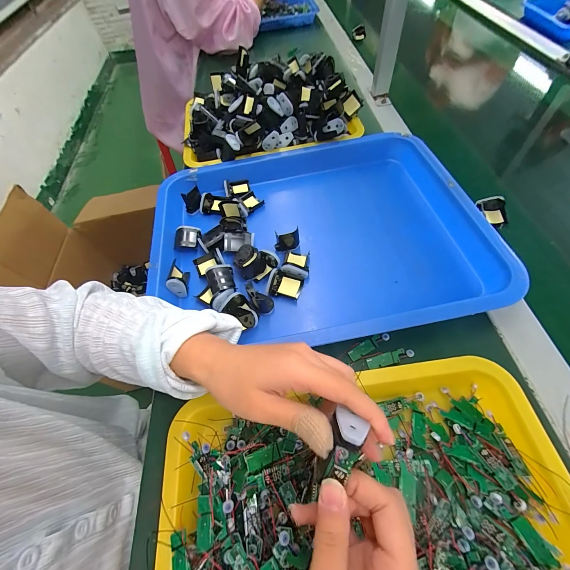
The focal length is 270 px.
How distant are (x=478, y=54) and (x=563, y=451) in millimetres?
2234

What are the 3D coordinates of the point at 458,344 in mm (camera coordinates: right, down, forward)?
(198, 68, 308)

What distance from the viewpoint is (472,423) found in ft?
0.833

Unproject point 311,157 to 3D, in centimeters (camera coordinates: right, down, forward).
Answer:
(4.5, -21.7, 46.0)

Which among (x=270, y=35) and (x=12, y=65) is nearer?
(x=270, y=35)

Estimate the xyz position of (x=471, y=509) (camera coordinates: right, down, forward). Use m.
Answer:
(0.154, 0.184, 0.221)

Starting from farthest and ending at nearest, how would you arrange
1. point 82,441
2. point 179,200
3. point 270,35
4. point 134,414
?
point 270,35, point 179,200, point 134,414, point 82,441

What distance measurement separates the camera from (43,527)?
18.0cm

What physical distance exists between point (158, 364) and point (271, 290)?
0.165 meters

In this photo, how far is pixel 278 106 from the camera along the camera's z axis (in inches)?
18.70

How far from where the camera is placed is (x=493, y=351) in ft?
0.980

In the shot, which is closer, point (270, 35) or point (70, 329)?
point (70, 329)

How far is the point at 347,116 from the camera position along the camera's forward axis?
0.497m

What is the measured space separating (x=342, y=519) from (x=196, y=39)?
1.088 metres

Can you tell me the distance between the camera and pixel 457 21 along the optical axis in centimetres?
144.0

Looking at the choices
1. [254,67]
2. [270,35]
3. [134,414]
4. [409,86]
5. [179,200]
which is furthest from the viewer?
[409,86]

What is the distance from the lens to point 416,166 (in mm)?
425

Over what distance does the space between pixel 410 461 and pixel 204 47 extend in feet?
3.511

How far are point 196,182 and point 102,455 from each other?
1.276ft

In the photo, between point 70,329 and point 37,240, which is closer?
point 70,329

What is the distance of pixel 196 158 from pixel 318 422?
1.610 ft

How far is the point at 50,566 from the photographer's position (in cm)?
17.3

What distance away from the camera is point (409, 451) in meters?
0.237
